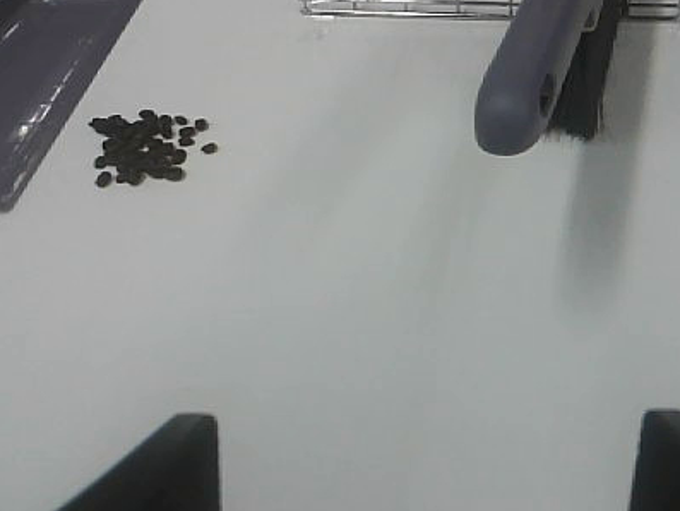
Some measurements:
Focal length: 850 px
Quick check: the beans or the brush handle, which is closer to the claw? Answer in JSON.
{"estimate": "brush handle"}
